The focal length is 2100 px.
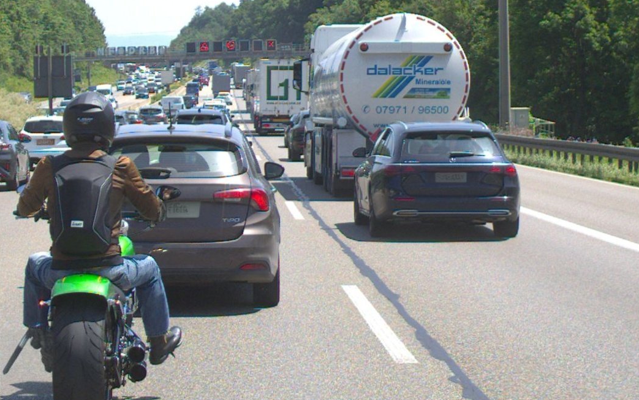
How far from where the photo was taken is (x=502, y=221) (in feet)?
87.1

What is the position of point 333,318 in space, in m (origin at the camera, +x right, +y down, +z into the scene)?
(0.11, 0.90, 16.21)

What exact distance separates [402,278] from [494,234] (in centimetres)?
729

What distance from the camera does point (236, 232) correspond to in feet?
52.7

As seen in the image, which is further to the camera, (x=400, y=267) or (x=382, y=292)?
(x=400, y=267)

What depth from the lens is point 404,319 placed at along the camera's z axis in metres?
16.3

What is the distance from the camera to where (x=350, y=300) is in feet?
58.3

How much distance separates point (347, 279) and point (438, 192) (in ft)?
19.2

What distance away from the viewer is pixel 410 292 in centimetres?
1872

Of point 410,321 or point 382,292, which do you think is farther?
point 382,292

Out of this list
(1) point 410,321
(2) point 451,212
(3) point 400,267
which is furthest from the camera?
(2) point 451,212

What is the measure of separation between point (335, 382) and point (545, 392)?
128 cm

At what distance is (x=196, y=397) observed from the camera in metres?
11.7

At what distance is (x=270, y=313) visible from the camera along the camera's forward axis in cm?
1655

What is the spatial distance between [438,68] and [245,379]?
83.2 ft

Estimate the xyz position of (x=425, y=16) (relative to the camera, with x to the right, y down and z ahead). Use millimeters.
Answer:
(1907, -3281, 37752)

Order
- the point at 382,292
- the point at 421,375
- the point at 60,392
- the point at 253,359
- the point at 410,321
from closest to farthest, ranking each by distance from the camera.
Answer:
the point at 60,392
the point at 421,375
the point at 253,359
the point at 410,321
the point at 382,292

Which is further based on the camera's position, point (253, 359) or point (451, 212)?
point (451, 212)

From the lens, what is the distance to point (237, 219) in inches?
632

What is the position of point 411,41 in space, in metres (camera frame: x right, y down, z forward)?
(1.65, -2.82, 37.57)

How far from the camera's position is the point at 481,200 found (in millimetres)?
25559

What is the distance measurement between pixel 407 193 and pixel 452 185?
0.55 m

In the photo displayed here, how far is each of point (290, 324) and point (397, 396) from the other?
408 cm
